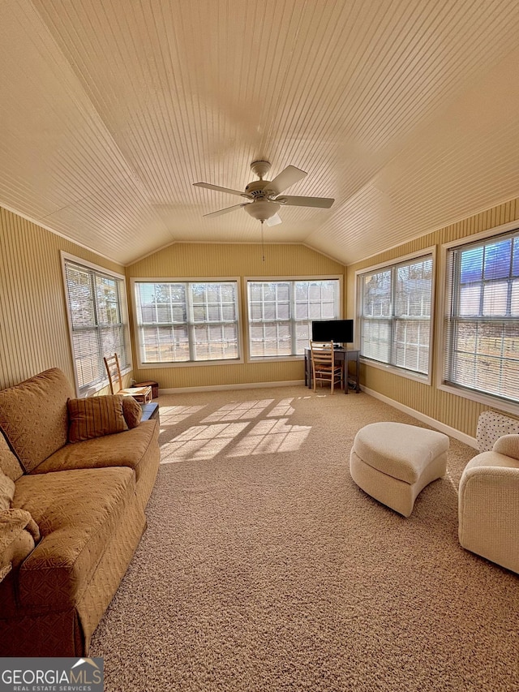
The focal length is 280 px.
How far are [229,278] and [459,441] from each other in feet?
14.3

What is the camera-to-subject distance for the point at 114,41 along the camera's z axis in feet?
4.95

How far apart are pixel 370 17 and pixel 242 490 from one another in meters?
3.16

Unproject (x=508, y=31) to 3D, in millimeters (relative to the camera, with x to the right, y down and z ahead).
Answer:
(1290, -1628, 1465)

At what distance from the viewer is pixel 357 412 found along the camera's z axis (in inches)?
168

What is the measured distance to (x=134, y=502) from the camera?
1.86 m

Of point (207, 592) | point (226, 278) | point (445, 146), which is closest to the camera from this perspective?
point (207, 592)

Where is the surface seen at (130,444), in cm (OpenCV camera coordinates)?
(-100, 77, 221)

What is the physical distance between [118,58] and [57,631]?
112 inches

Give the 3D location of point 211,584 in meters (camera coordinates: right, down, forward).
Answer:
(-0.27, 1.34, 1.59)

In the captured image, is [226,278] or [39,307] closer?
[39,307]

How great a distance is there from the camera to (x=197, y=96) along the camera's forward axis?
1.90 meters

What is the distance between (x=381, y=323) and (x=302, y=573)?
4041mm

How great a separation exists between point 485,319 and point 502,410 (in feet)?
2.98

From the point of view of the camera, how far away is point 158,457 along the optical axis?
2.72m

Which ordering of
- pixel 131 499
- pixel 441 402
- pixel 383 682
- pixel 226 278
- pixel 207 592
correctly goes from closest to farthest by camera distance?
pixel 383 682 → pixel 207 592 → pixel 131 499 → pixel 441 402 → pixel 226 278

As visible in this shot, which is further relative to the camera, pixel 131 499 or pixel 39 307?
pixel 39 307

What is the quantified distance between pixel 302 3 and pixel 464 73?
108 cm

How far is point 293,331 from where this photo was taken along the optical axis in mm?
5867

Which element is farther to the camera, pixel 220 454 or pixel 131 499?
pixel 220 454

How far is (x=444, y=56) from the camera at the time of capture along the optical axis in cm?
162

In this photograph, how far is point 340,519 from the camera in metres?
2.06

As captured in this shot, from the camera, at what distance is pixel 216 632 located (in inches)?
53.0
